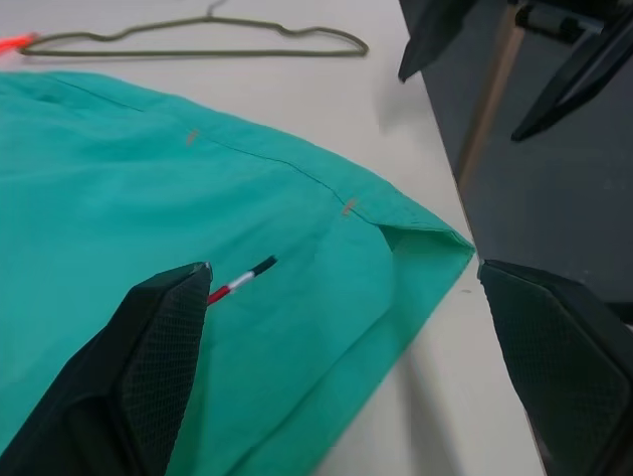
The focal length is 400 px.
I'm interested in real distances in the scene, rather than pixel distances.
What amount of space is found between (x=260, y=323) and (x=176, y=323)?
0.059m

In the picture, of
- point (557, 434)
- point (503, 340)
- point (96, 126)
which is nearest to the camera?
point (557, 434)

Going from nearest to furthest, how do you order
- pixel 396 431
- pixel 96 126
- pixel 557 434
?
pixel 557 434
pixel 396 431
pixel 96 126

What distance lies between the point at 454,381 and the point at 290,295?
64 mm

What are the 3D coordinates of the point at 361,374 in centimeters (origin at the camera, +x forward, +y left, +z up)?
(13.4, -1.5, -4.6)

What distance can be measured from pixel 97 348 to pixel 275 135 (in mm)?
179

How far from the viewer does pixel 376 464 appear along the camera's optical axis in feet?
0.385

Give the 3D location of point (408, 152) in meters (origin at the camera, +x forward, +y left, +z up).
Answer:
(0.226, -0.052, 0.049)

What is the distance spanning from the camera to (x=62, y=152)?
0.212 metres

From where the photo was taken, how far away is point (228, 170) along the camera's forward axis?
7.88 inches

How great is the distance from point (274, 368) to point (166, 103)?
0.193m

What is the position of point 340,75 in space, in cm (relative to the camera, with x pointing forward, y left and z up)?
(29.7, -1.8, 12.1)

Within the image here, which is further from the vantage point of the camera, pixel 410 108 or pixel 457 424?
pixel 410 108

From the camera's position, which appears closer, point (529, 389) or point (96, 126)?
point (529, 389)

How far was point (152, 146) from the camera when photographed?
220 millimetres

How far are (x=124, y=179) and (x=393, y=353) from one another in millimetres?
149

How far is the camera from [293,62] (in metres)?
0.313

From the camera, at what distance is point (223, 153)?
215 millimetres

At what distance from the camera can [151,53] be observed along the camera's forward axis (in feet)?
1.057

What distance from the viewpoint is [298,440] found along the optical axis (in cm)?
11.8

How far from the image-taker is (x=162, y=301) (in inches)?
2.84

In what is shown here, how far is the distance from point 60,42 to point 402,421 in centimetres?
40.7

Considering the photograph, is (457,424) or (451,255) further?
(451,255)
